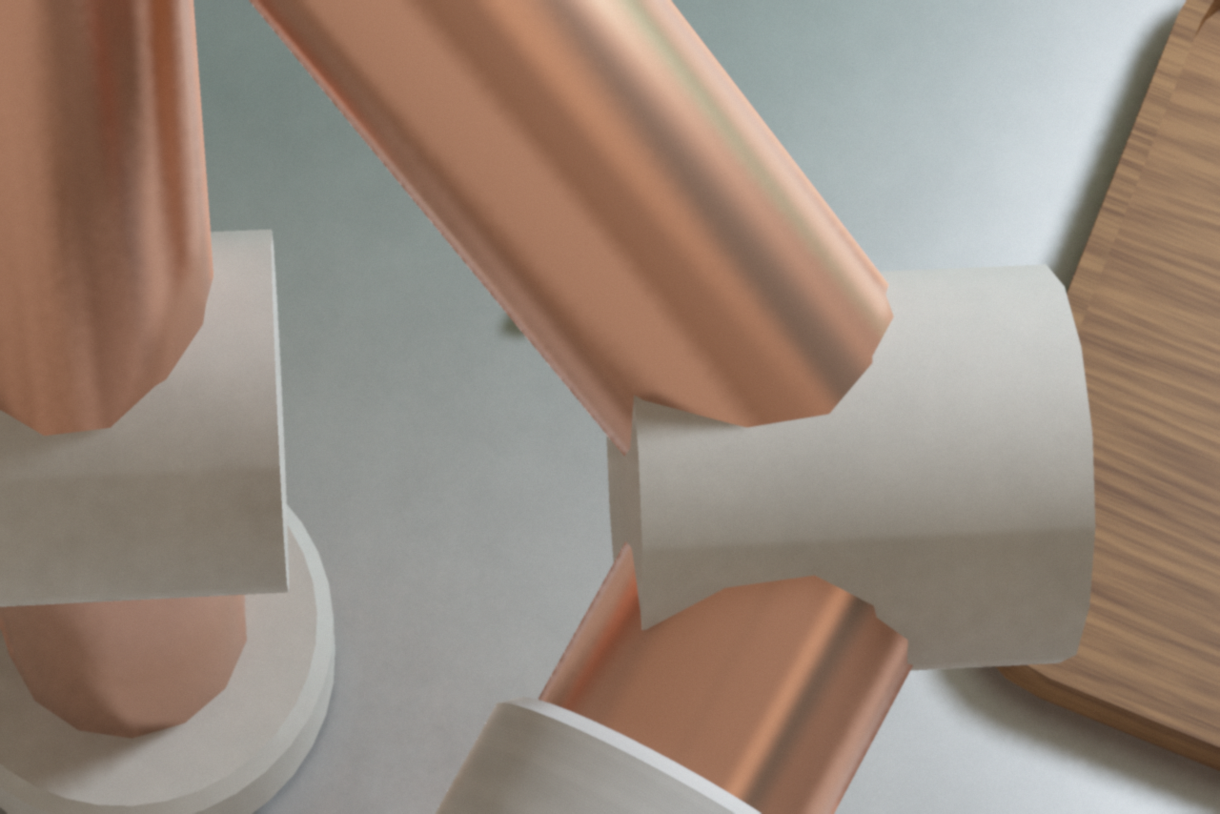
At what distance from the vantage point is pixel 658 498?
673mm

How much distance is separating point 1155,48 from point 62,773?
374mm

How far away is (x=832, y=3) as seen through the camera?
103.2 cm

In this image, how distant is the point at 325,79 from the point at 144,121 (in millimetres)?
59

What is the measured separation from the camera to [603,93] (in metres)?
0.651

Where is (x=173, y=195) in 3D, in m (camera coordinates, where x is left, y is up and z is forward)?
(0.087, 0.042, 0.723)

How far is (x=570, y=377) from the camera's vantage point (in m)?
0.686

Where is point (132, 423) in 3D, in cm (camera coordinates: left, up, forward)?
(9.9, -0.3, 74.8)

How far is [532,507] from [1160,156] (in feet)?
0.674

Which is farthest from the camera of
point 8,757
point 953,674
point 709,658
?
point 953,674

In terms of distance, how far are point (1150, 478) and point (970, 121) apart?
117mm

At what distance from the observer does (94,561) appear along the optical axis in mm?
761

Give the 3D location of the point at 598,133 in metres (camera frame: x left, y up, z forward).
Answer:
(0.002, 0.049, 0.651)

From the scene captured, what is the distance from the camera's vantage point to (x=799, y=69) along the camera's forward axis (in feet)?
3.357

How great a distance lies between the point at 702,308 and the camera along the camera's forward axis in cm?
66.6

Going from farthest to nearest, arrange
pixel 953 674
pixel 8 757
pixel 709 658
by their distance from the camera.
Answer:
1. pixel 953 674
2. pixel 8 757
3. pixel 709 658

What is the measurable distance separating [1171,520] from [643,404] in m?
0.334

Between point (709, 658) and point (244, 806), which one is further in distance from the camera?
point (244, 806)

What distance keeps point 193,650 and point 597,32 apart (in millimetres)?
268

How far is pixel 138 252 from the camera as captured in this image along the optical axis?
722mm

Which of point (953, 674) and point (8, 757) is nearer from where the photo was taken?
point (8, 757)

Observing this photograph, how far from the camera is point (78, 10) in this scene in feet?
2.218
